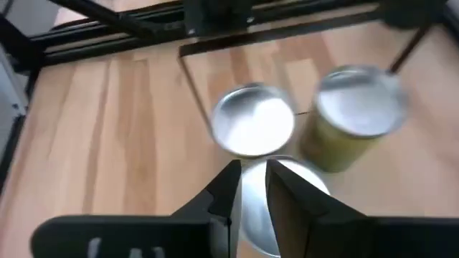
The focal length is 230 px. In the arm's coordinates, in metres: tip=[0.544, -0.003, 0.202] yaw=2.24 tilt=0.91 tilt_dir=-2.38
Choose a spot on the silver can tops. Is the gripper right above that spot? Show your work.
Silver can tops: at (255, 128)
Where the gripper would land: (262, 228)
Gap right in the image ≈ 0.000 m
Gap up in the image ≈ 0.053 m
Image right, in the arm's axes = (cos(yaw), sin(yaw)) = (cos(2.24), sin(2.24)) = (-0.620, 0.784)
Image up, in the arm's axes = (-sin(yaw), cos(yaw)) = (-0.784, -0.620)
Move = gap right × image right + gap up × image up = 0.000 × (-0.620, 0.784) + 0.053 × (-0.784, -0.620) = (-0.042, -0.033) m
Target = tip + move = (0.544, -0.003) + (-0.042, -0.033) = (0.502, -0.036) m
Distance to move = √((-0.042)² + (-0.033)²) = 0.053 m
Lined up (within 0.02 m)? 0.053 ≥ 0.02, so no
